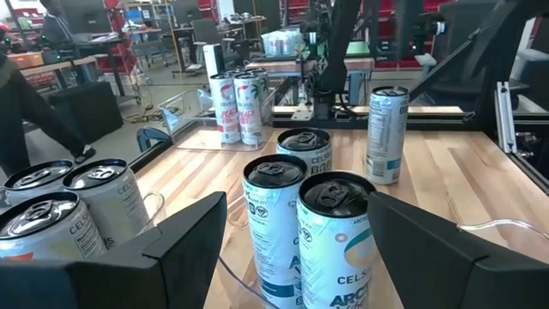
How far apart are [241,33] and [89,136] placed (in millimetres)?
2491

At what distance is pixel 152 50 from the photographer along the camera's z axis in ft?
14.509

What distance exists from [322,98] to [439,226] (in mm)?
650

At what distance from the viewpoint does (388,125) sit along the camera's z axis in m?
0.422

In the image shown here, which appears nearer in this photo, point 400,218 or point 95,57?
point 400,218

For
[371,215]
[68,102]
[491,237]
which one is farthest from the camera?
[68,102]

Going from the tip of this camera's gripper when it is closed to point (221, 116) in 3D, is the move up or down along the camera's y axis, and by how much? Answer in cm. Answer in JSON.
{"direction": "up", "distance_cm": 11.4}

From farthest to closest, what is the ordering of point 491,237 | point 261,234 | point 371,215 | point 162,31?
point 162,31 > point 491,237 > point 261,234 > point 371,215

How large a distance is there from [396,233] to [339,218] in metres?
0.094

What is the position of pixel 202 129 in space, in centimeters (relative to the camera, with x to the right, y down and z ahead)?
(-21.1, -7.9, 78.8)

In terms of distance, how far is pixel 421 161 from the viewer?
53.8cm

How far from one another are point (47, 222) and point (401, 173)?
1.640 feet

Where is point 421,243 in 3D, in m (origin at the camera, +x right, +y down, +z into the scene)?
(0.039, 0.023, 0.074)

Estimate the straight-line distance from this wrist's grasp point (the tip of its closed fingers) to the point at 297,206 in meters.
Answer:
0.096

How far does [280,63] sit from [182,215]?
1.925m

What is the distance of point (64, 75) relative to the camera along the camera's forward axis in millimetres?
3502

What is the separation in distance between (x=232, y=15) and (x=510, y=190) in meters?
4.439

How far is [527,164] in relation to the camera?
19.47 inches

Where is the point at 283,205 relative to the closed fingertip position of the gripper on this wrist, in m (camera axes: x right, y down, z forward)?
(-0.005, 0.019, 0.108)

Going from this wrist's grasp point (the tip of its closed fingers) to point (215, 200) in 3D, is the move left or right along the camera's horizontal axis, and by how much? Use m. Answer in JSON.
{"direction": "left", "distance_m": 0.031}

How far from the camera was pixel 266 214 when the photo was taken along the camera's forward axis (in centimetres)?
22.2

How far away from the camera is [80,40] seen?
11.751 feet

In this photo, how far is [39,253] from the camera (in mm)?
193

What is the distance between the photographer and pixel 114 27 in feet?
13.205

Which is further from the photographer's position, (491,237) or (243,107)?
(243,107)

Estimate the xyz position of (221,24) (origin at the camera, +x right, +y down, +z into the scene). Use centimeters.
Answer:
(-81.4, -196.7, 410.1)

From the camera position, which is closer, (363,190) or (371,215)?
(371,215)
